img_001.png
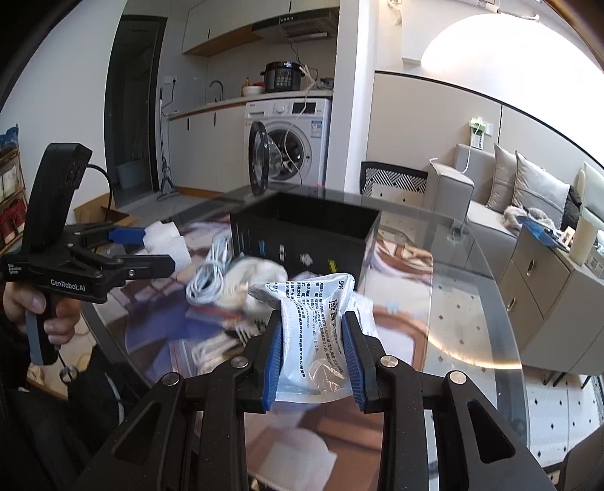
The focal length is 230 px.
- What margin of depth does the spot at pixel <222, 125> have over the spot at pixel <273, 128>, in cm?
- 24.7 centimeters
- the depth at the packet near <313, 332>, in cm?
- 11.6 centimeters
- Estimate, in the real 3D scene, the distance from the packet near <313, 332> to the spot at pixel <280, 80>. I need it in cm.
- 169.9 centimeters
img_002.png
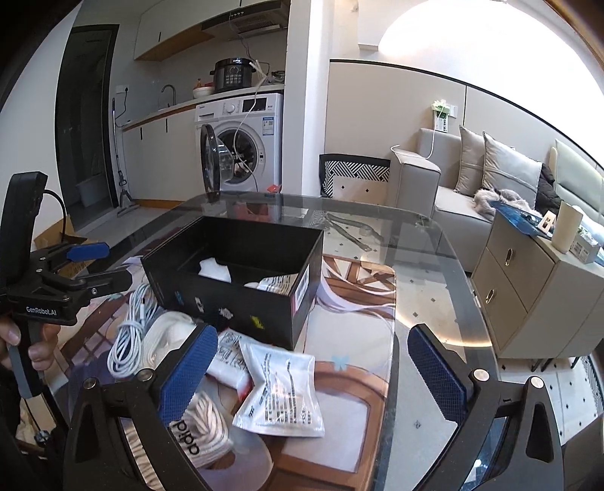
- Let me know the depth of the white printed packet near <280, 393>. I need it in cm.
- 15.4 centimeters
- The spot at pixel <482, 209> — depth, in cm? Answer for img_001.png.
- 110.3 centimeters
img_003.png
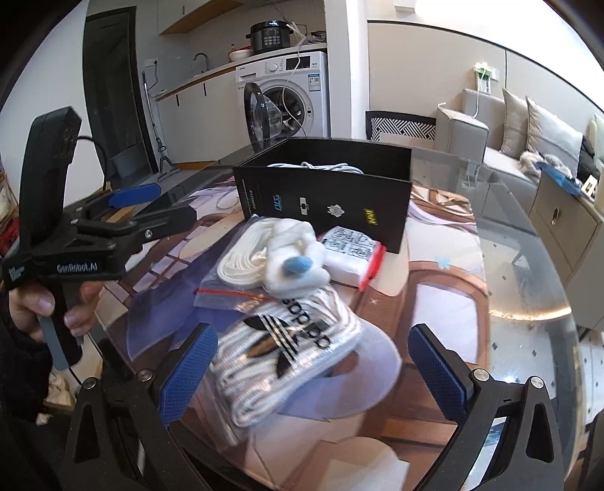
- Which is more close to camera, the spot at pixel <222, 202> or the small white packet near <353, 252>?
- the small white packet near <353, 252>
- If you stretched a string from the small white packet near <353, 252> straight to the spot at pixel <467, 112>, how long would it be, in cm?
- 163.7 centimeters
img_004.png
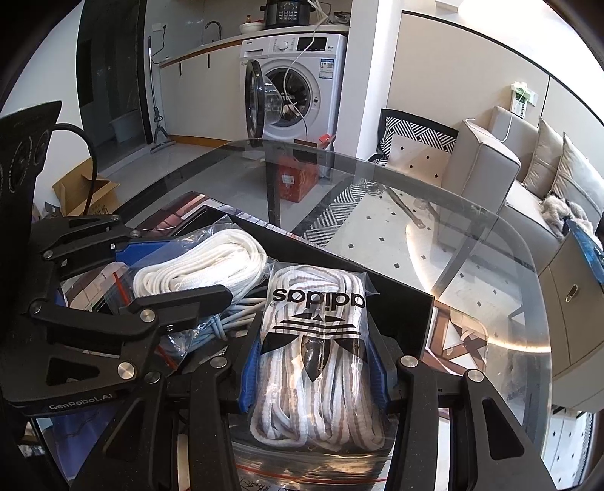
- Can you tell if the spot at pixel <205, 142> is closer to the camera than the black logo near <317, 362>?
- no
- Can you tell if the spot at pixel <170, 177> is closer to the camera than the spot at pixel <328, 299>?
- no
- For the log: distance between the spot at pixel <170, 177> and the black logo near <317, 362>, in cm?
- 44.6 centimeters
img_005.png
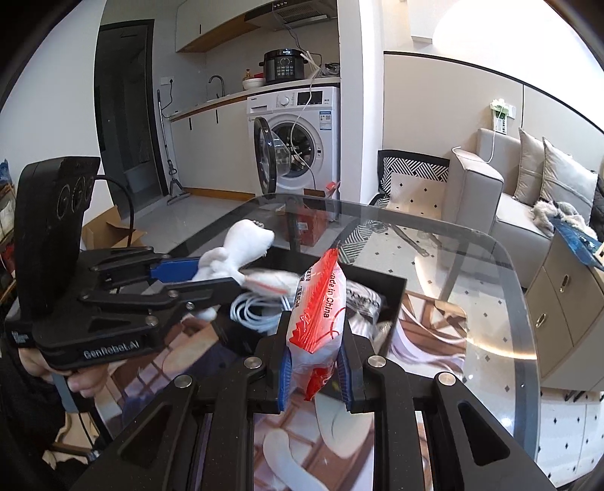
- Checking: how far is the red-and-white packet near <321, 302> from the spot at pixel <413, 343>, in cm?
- 20.7 centimeters
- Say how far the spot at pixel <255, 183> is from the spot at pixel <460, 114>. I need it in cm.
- 158.8 centimeters
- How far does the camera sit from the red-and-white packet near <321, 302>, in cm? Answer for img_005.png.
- 9.2 centimeters
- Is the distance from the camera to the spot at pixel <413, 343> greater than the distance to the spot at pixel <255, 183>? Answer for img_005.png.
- no
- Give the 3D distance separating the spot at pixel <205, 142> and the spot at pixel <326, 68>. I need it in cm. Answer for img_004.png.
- 128.6 centimeters
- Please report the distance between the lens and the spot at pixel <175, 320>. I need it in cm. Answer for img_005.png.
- 11.1 centimeters
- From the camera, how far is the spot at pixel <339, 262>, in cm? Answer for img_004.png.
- 13.6 centimeters
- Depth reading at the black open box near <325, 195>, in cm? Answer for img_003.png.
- 20.3 centimeters
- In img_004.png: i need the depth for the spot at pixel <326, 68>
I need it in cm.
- 80.3 centimeters
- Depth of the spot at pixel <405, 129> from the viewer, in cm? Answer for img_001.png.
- 146.0 centimeters
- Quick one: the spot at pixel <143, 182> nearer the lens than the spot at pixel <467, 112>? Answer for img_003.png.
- no
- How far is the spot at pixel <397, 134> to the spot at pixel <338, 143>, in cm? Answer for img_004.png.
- 55.4 centimeters
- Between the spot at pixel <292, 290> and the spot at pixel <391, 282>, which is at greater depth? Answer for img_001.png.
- the spot at pixel <391, 282>
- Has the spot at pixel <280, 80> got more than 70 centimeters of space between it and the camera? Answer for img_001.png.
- yes
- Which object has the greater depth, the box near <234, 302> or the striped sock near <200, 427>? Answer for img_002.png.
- the box
